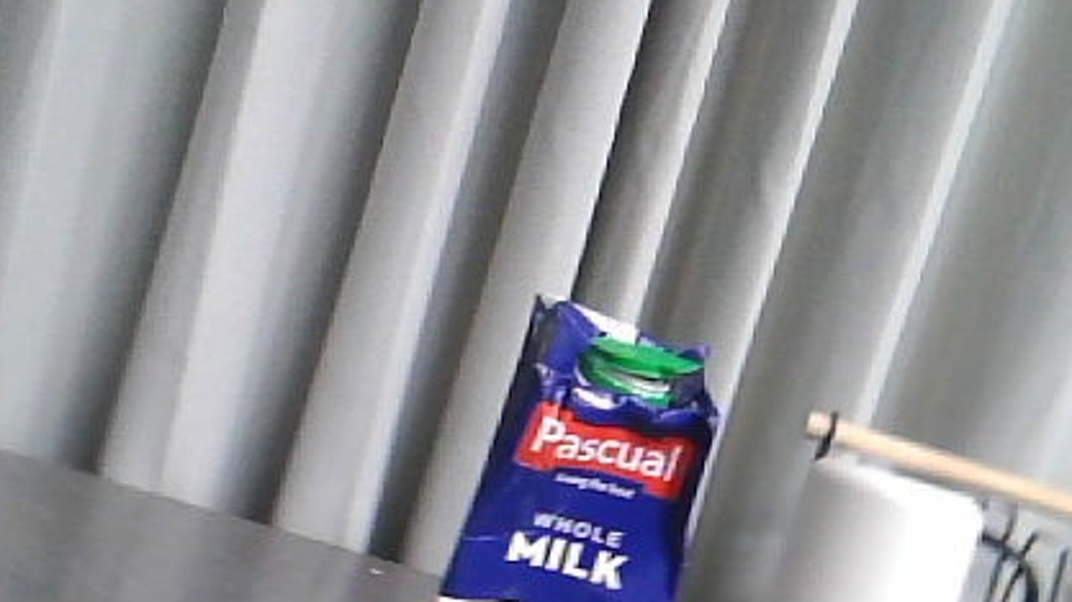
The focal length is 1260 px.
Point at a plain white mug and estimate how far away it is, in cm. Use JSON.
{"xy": [877, 544], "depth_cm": 58.1}
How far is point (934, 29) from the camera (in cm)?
79.1
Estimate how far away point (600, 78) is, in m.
0.764
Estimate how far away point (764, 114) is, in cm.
80.0
